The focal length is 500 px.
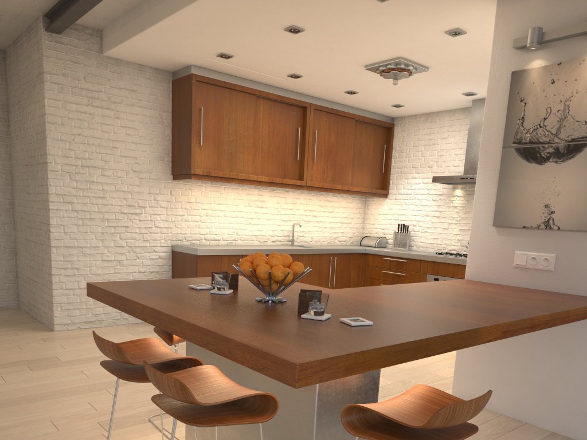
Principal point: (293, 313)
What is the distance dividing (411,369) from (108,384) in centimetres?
259

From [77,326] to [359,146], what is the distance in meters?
4.45

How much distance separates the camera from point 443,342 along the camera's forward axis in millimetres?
1809

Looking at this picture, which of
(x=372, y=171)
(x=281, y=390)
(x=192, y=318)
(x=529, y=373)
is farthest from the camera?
(x=372, y=171)

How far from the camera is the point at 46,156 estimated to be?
4878 mm

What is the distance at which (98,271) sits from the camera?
17.7ft

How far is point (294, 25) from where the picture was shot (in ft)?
13.1

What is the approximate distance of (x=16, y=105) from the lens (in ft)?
18.4

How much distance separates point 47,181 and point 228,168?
6.21 ft

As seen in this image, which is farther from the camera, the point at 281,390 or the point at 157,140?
the point at 157,140

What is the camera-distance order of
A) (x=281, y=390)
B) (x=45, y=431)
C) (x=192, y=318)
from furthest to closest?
(x=45, y=431)
(x=281, y=390)
(x=192, y=318)

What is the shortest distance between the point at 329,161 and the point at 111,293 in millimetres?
4945

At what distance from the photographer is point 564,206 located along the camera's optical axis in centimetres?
311

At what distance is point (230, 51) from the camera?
472 centimetres

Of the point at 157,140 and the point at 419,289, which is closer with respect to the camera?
the point at 419,289

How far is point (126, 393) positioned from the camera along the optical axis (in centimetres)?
360

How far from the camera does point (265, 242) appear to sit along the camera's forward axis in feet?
22.2

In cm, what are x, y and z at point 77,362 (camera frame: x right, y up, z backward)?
(-184, -42, -425)

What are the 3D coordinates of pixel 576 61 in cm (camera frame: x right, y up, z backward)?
(169, 151, -299)

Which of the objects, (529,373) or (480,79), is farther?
(480,79)

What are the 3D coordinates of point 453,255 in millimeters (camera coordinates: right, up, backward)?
(1974, 713, -6156)

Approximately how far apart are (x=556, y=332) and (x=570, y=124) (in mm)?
1288

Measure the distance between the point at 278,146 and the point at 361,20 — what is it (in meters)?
2.45
